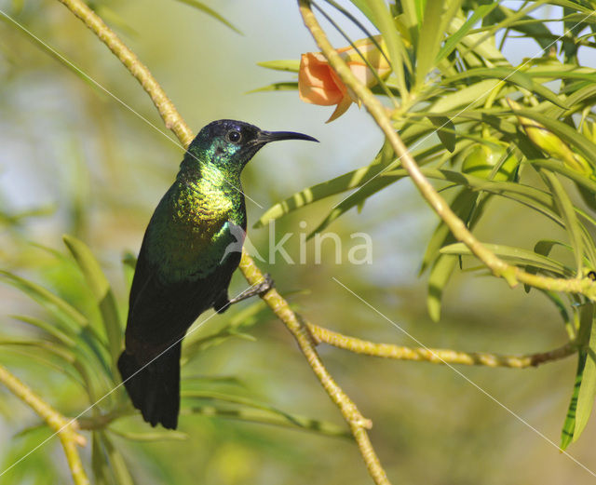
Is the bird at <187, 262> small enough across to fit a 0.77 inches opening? No
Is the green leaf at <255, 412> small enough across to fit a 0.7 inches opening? Yes
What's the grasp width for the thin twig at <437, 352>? 0.5 centimetres
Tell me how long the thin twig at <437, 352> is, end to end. 8.6 centimetres
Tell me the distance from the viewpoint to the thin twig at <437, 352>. 31.6 centimetres
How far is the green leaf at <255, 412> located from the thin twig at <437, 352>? 7.3 centimetres
